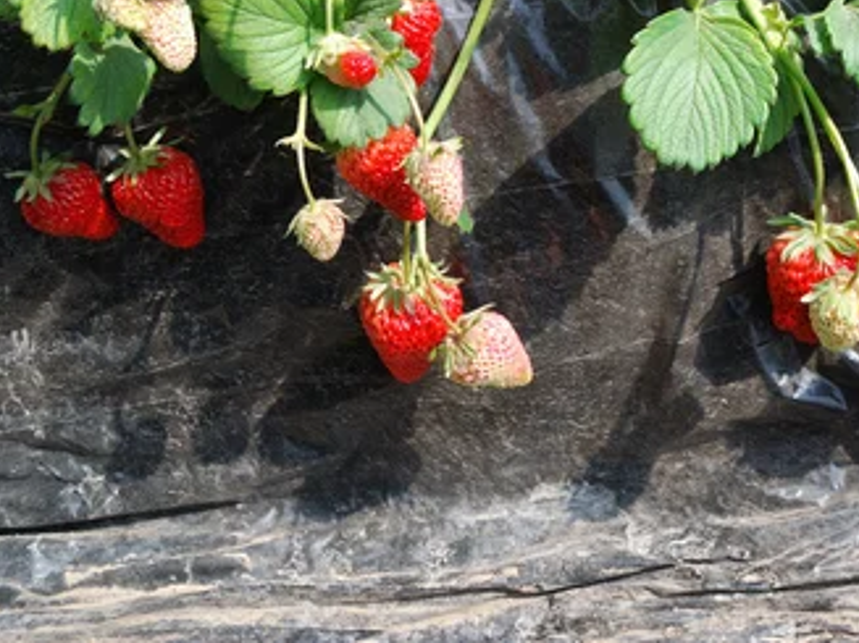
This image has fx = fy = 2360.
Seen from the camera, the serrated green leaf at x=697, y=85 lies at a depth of 0.738 metres.
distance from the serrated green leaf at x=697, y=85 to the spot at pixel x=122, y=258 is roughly 0.215 metres
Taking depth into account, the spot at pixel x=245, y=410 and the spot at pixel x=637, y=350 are 0.138 metres apart.
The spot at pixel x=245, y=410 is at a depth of 0.825 metres.
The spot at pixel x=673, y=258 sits 0.816 metres from the camera.
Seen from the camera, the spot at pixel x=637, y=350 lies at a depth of 0.826 metres.
